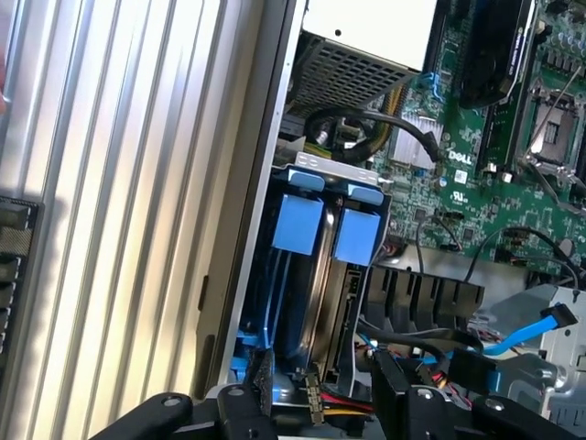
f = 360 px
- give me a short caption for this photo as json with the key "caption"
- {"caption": "a gripper over an open dell computer with blue drive caddies and a green circuit board"}
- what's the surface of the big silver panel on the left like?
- ridged with parallel grooves
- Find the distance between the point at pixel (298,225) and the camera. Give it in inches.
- 6.9 in.
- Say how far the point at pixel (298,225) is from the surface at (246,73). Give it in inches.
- 8.2 in.
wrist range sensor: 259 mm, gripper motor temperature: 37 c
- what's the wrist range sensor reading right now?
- the wrist range sensor reads 259 mm.
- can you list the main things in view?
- there's a ridged metal surface, an open computer case, blue drive caddies, a green circuit board, cables, a perforated metal box and black gripper fingers.
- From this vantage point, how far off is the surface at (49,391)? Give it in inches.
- 11.7 in.
